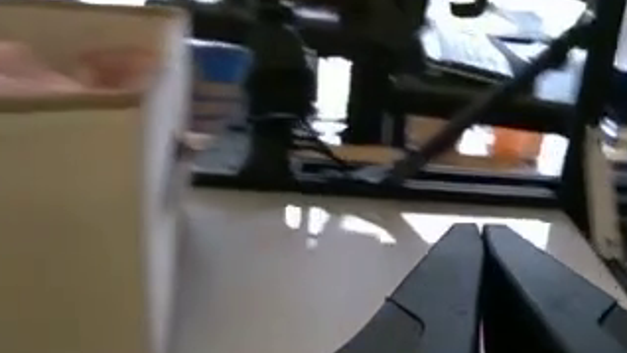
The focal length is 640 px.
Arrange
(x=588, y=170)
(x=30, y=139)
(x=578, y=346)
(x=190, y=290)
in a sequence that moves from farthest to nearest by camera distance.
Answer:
(x=588, y=170), (x=190, y=290), (x=30, y=139), (x=578, y=346)

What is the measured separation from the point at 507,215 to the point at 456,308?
2.326 feet

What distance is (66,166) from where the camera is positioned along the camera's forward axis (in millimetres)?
367

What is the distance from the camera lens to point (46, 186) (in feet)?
1.210

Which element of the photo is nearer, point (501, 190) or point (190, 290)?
point (190, 290)

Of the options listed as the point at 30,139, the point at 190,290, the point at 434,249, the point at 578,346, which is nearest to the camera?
the point at 578,346

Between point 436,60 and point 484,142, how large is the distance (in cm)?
32.2

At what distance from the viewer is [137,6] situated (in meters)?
0.621

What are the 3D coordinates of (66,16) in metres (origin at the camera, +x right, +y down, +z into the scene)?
(-0.225, -0.148, 0.615)

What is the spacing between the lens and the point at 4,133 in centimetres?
35.5

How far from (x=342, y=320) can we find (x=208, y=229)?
0.632 ft

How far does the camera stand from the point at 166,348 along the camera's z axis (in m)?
0.469

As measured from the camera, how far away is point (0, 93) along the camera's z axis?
35.2cm

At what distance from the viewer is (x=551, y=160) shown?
796 mm

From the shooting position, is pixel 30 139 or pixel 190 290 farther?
pixel 190 290

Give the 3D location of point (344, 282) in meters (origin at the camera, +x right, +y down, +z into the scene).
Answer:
(0.029, 0.093, 0.569)

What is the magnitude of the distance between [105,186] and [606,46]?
1.842 feet

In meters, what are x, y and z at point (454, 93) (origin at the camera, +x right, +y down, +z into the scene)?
(0.241, -0.141, 1.065)

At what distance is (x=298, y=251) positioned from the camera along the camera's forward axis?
24.37 inches

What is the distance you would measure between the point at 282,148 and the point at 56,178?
393 mm

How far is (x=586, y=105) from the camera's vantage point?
0.713 meters

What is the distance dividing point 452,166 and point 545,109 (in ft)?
0.458

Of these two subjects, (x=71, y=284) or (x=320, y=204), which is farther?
(x=320, y=204)
